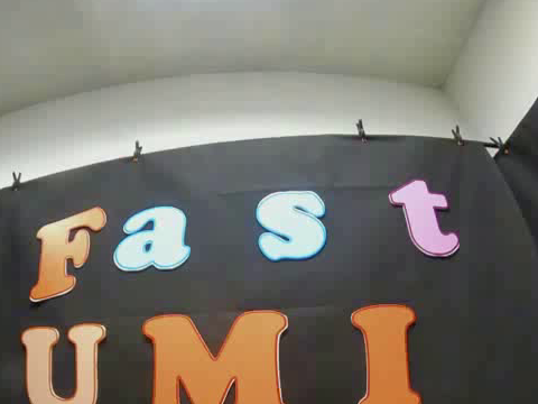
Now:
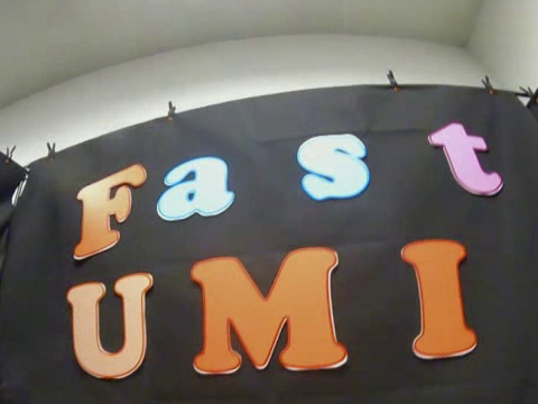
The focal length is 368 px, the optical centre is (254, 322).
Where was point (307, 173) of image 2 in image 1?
[264, 231]
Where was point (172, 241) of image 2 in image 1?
[126, 292]
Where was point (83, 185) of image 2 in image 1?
[44, 223]
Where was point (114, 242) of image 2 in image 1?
[70, 288]
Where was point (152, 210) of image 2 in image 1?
[110, 258]
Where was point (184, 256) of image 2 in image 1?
[138, 308]
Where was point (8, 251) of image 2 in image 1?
out of view
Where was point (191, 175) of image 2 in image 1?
[149, 225]
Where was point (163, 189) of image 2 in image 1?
[121, 236]
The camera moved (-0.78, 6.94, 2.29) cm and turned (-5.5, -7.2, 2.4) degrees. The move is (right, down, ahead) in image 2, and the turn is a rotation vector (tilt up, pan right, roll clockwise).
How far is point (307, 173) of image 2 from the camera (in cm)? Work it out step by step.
Same point in image 1: (264, 231)
Lens distortion: too large to triangulate
Depth by eye: about 85.0 cm
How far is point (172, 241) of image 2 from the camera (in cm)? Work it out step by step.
Same point in image 1: (126, 292)
Lens distortion: too large to triangulate
Depth by eye: about 89.3 cm
